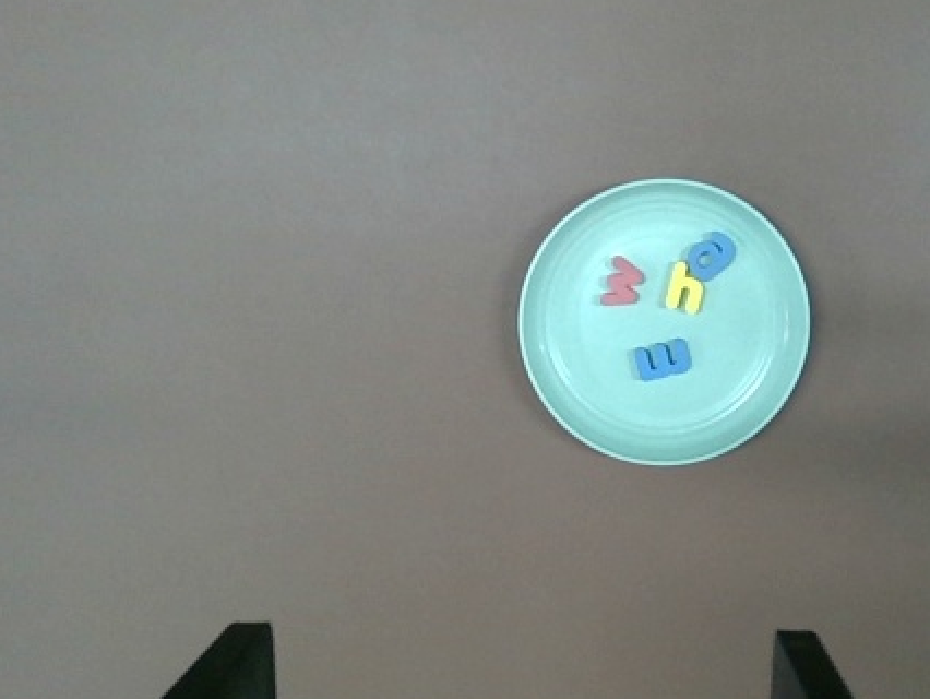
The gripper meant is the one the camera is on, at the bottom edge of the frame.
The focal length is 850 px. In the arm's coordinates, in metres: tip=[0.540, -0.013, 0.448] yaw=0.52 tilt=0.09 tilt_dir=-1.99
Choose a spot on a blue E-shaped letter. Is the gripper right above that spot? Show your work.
Blue E-shaped letter: pixel (660, 359)
Where the gripper would land: (610, 349)
Error right in the image ≈ 0.035 m
Error up in the image ≈ -0.007 m
Image right, in the arm's axes = (cos(yaw), sin(yaw)) = (cos(0.52), sin(0.52)) = (0.868, 0.497)
Image up, in the arm's axes = (-sin(yaw), cos(yaw)) = (-0.497, 0.868)
Move = error right * image right + error up * image up = 0.035 * (0.868, 0.497) + (-0.007) * (-0.497, 0.868) = (0.034, 0.011) m
New position = tip + move = (0.540, -0.013) + (0.034, 0.011) = (0.574, -0.002) m
Distance to move = sqrt(0.034^2 + 0.011^2) = 0.036 m
Lined up (within 0.02 m)? 0.036 >= 0.02, so no
